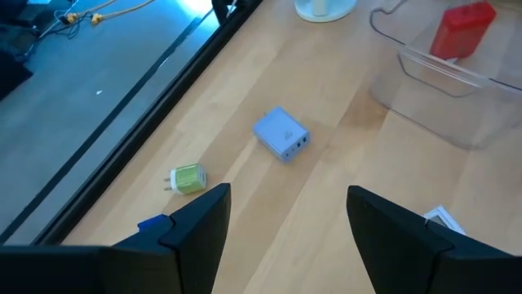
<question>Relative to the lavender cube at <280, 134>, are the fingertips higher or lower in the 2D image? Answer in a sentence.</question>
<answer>The fingertips are lower in the 2D image.</answer>
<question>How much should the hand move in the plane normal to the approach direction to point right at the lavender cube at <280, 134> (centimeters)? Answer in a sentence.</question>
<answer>The gripper should go 1.0 cm to the right and 3.5 cm down.</answer>
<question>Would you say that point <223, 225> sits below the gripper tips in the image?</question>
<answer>Yes.</answer>
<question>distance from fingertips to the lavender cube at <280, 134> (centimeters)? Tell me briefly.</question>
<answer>21.0 cm.</answer>
